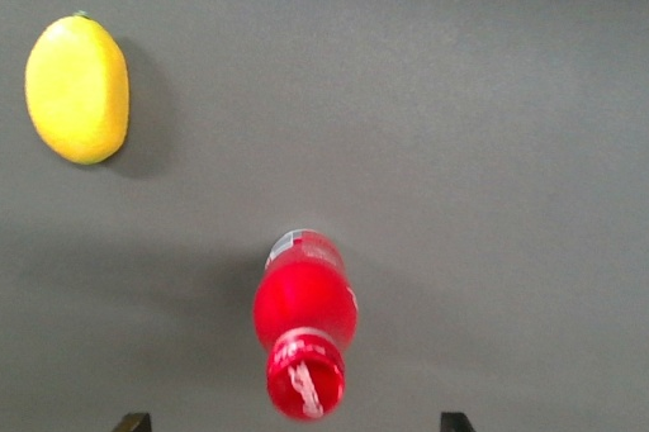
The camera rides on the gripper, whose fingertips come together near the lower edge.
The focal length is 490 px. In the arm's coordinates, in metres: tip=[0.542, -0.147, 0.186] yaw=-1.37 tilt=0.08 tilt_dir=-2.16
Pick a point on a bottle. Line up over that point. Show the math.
Bottle: at (304, 321)
Where the gripper would land: (290, 404)
Offset right in the picture ≈ 0.007 m
Offset up in the picture ≈ 0.018 m
Picture right, in the arm's axes = (cos(yaw), sin(yaw)) = (cos(-1.37), sin(-1.37)) = (0.199, -0.980)
Picture up, in the arm's axes = (-sin(yaw), cos(yaw)) = (0.980, 0.199)
Move = offset right * picture right + offset up * picture up = 0.007 * (0.199, -0.980) + 0.018 * (0.980, 0.199) = (0.019, -0.003) m
Goal = tip + move = (0.542, -0.147) + (0.019, -0.003) = (0.561, -0.150) m
Distance to move = sqrt(0.019^2 + (-0.003)^2) = 0.019 m
Lined up to begin with (within 0.02 m)? 0.019 < 0.02, so yes
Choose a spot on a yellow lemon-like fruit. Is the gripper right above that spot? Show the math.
Yellow lemon-like fruit: at (79, 88)
Where the gripper would land: (290, 404)
Offset right in the picture ≈ -0.114 m
Offset up in the picture ≈ 0.124 m
Picture right, in the arm's axes = (cos(yaw), sin(yaw)) = (cos(-1.37), sin(-1.37)) = (0.199, -0.980)
Picture up, in the arm's axes = (-sin(yaw), cos(yaw)) = (0.980, 0.199)
Move = offset right * picture right + offset up * picture up = -0.114 * (0.199, -0.980) + 0.124 * (0.980, 0.199) = (0.099, 0.136) m
Goal = tip + move = (0.542, -0.147) + (0.099, 0.136) = (0.641, -0.011) m
Distance to move = sqrt(0.099^2 + 0.136^2) = 0.168 m
Lined up (within 0.02 m)? 0.168 >= 0.02, so no
